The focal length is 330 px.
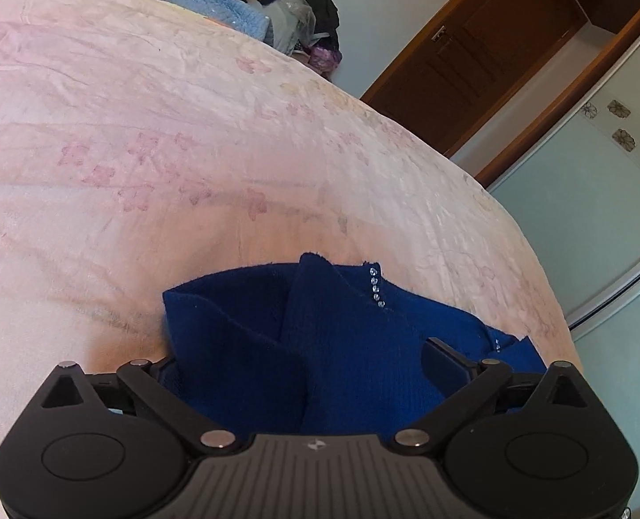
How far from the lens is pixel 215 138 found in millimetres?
235

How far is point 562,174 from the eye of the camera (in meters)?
1.04

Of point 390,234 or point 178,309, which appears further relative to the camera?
point 390,234

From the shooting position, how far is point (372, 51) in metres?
1.93

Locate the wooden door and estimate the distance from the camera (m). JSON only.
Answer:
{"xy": [496, 57], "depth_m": 1.870}

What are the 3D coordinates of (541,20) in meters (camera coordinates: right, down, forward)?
(1.679, -1.807, 1.568)

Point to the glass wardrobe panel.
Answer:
[606, 233]

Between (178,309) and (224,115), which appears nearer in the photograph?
(178,309)

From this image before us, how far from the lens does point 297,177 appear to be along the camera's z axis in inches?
10.63

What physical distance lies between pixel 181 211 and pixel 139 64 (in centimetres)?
18.3

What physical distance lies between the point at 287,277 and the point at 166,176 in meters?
0.10

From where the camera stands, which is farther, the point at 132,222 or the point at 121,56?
the point at 121,56

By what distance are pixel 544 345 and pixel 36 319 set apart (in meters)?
0.60

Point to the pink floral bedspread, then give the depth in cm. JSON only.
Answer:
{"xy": [142, 167], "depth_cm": 17.5}

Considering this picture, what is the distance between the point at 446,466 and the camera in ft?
0.16

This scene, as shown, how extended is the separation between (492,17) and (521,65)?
47.0 centimetres

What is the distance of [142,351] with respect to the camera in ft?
0.40

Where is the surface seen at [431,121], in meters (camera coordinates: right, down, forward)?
(0.863, -1.071, 2.302)

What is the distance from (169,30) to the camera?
309mm

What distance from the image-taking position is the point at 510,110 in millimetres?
2089
